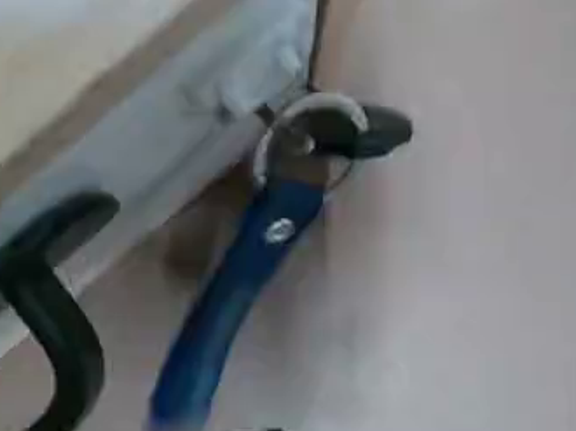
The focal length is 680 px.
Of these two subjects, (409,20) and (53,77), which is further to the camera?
(409,20)

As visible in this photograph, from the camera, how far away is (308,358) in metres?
0.286

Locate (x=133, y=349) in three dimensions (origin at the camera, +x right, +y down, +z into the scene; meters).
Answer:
(-0.067, 0.058, 0.285)

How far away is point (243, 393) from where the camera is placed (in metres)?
0.286

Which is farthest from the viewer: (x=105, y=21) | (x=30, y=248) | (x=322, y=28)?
(x=322, y=28)

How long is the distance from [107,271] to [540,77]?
193 millimetres

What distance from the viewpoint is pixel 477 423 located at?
11.25 inches

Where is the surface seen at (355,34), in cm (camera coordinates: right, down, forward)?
(2.6, -7.3, 28.3)

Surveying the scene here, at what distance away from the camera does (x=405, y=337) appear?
28.5 centimetres

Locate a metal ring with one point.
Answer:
(266, 147)

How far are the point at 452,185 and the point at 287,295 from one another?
8.1cm

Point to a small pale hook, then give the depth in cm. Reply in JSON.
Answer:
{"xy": [248, 88], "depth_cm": 12.5}

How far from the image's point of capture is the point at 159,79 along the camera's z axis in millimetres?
102

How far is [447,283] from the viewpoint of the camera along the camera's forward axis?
11.22 inches

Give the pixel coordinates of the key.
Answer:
[233,304]

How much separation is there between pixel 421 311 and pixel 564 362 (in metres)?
0.060

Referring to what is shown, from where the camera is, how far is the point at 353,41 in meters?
0.283

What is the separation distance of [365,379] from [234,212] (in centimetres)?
8.9

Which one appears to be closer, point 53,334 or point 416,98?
point 53,334

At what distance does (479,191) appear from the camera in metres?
0.284
